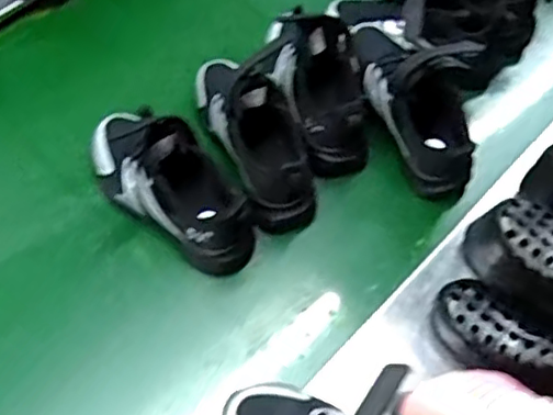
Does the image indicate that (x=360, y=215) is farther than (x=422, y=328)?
Yes

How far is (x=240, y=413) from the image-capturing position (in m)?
0.55

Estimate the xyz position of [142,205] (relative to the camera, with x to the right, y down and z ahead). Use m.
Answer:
(-0.134, -0.002, 0.679)

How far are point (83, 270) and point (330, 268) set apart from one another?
0.25 m

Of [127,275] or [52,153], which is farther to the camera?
[52,153]

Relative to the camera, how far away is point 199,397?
2.064 ft

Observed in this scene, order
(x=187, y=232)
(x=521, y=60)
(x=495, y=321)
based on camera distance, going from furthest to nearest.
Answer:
1. (x=521, y=60)
2. (x=187, y=232)
3. (x=495, y=321)

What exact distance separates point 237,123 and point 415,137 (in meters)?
0.18

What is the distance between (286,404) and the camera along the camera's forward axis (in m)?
0.55

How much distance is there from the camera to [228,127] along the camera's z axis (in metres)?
0.69

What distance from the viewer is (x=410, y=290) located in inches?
26.31

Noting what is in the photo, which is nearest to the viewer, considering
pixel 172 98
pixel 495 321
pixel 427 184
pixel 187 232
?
pixel 495 321

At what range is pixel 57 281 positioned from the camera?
2.251 ft

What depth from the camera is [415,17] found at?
74.3 centimetres

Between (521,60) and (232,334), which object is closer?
(232,334)

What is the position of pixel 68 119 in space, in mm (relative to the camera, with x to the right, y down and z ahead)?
(-246, -105, 803)

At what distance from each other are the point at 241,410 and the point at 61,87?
0.47m

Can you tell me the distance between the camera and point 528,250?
592 mm

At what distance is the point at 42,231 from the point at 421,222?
0.40m

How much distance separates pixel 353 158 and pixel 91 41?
36.1 cm

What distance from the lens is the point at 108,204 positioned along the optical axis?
28.12 inches

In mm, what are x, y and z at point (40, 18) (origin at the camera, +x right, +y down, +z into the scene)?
(-292, -233, 835)

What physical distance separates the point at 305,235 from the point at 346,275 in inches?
2.32
